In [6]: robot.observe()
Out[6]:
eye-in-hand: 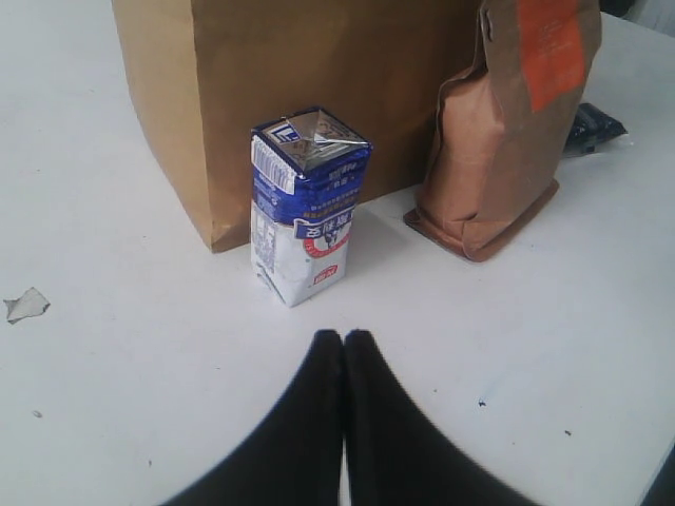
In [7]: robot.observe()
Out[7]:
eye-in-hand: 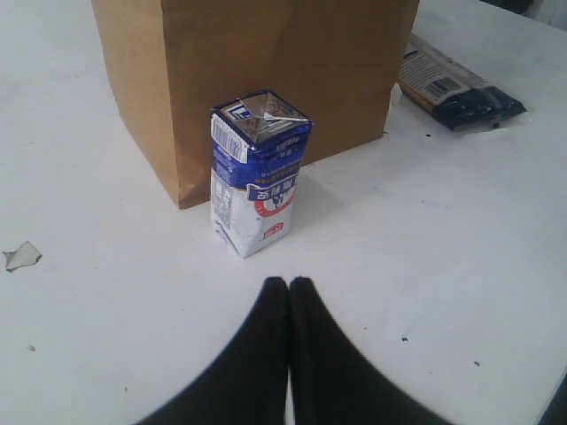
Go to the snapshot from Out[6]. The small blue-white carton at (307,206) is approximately 2.1 in in width.
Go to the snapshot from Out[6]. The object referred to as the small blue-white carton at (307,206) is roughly 4.3 in long.
